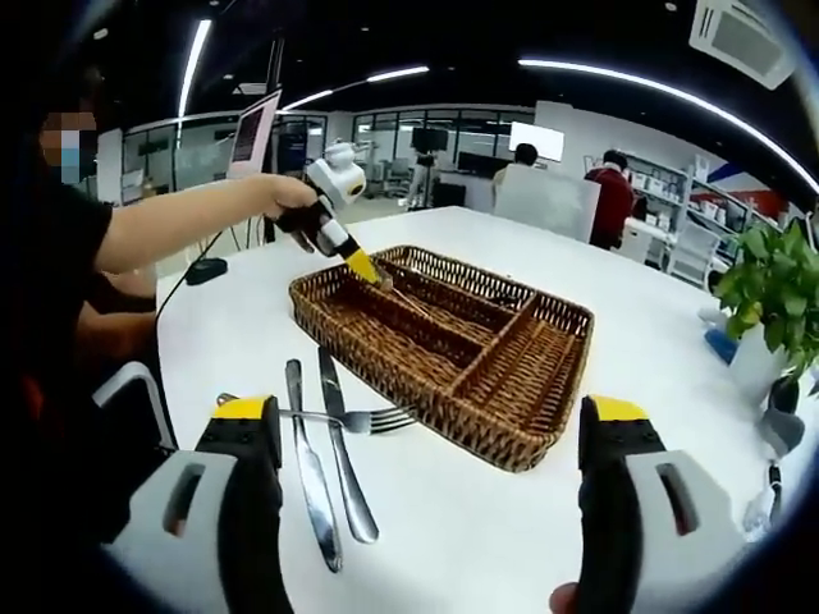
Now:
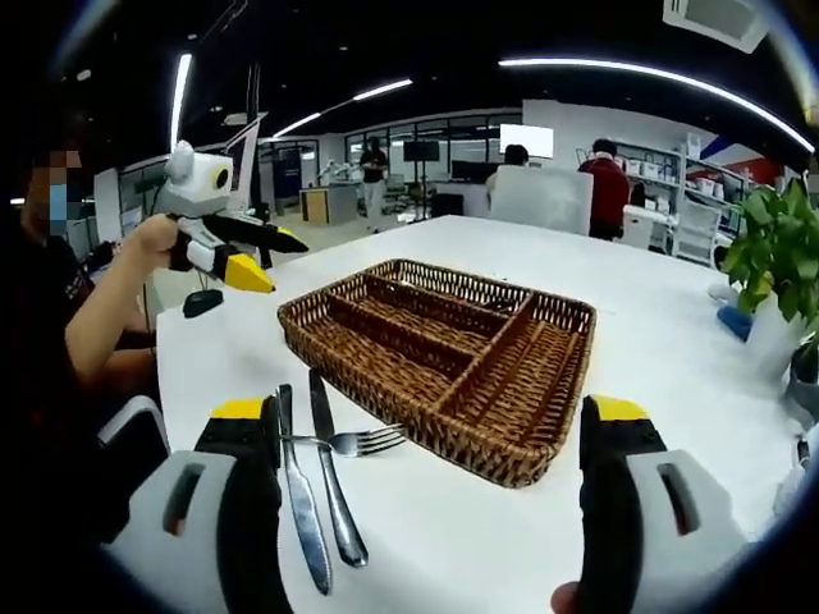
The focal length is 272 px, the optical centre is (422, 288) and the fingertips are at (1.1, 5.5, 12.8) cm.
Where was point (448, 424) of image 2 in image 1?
[461, 407]
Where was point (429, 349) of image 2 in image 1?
[439, 336]
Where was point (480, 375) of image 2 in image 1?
[486, 365]
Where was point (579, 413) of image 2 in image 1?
[577, 410]
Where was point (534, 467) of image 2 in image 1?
[534, 453]
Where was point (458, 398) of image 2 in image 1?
[466, 385]
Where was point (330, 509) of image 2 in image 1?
[341, 486]
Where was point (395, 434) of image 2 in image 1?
[404, 415]
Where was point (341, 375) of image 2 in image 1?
[352, 354]
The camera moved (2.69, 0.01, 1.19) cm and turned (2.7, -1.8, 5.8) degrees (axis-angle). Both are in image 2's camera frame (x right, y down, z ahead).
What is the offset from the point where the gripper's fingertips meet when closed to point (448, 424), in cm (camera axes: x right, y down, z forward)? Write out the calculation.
Match in image 1: (461, 407)
Lens distortion: small
Without the rotation = (461, 407) rotated by (-2.7, 1.8, -5.8) degrees = (484, 418)
Parallax in x = 484 − 448 = 36 px
Pixels from centre = 484 − 422 = 62 px
Depth = (focal length × move right − pixels from centre × move ahead) / parallax = (272 × 2.69 − 62 × 1.19) / 36 = (731.68 − 73.78) / 36 = 657.9 / 36 = 18.3 cm
Right of the camera ≈ 1.9 cm
Down from the camera ≈ 10.1 cm
Offset = (right, down, depth) − fingertips = (1.9, 10.1, 18.3) − (1.1, 5.5, 12.8) = (0.8, 4.6, 5.5) cm
Between the fingers? no
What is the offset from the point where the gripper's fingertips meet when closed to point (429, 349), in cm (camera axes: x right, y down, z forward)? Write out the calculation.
Match in image 1: (439, 336)
Lens distortion: small
Without the rotation = (439, 336) rotated by (-2.7, 1.8, -5.8) degrees = (453, 347)
Parallax in x = 453 − 429 = 24 px
Pixels from centre = 453 − 422 = 31 px
Depth = (focal length × move right − pixels from centre × move ahead) / parallax = (272 × 2.69 − 31 × 1.19) / 24 = (731.68 − 36.89) / 24 = 694.79 / 24 = 28.9 cm
Right of the camera ≈ 0.7 cm
Down from the camera ≈ 6.7 cm
Offset = (right, down, depth) − fingertips = (0.7, 6.7, 28.9) − (1.1, 5.5, 12.8) = (-0.4, 1.2, 16.1) cm
Between the fingers? no
